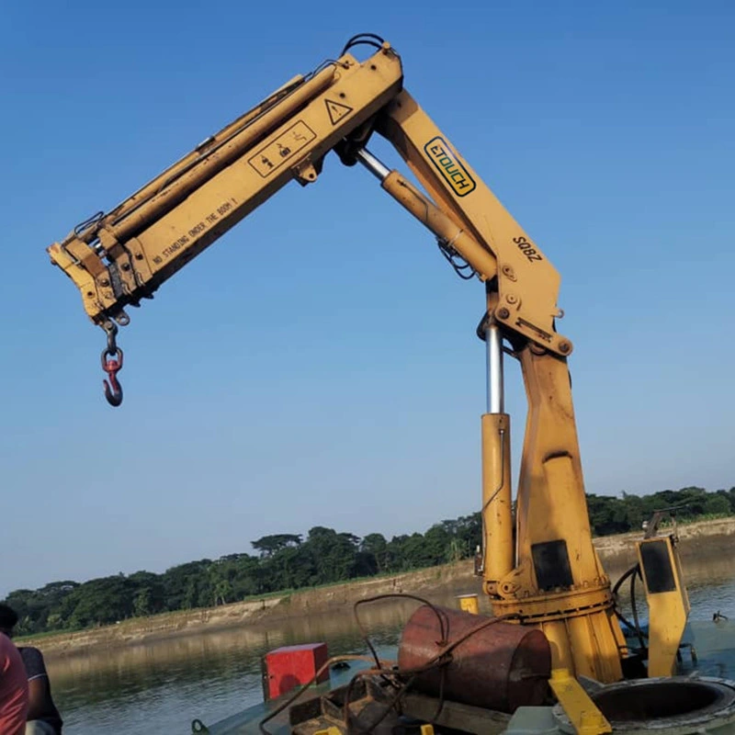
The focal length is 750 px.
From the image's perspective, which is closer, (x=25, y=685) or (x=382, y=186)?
(x=25, y=685)

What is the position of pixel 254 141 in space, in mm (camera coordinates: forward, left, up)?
(6484, 975, 1954)

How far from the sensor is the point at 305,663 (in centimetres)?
779

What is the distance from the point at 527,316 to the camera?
6711mm

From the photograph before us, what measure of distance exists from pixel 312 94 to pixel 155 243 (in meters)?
1.95

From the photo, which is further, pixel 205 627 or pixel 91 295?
pixel 205 627

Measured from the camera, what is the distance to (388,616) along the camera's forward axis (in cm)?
3241

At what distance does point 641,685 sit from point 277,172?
186 inches

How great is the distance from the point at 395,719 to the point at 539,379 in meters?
3.05

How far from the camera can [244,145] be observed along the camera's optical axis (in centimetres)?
642

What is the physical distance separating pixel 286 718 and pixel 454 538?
53.3 metres

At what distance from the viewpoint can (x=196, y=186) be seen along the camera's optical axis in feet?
20.7

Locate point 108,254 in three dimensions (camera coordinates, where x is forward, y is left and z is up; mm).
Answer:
(6074, 2099, 913)

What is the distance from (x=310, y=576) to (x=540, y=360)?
62725 millimetres

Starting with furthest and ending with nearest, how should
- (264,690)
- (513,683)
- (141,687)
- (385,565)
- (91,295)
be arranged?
(385,565)
(141,687)
(264,690)
(91,295)
(513,683)

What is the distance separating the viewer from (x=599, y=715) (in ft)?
11.3

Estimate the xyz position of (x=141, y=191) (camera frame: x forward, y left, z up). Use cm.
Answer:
(627, 189, 147)

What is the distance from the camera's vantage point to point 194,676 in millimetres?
25422

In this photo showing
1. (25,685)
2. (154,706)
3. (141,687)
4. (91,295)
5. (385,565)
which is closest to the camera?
(25,685)

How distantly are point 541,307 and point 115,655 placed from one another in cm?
4837

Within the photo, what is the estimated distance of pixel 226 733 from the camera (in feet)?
20.5

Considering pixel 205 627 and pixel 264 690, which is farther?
pixel 205 627

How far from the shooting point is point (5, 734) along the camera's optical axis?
3.27 m
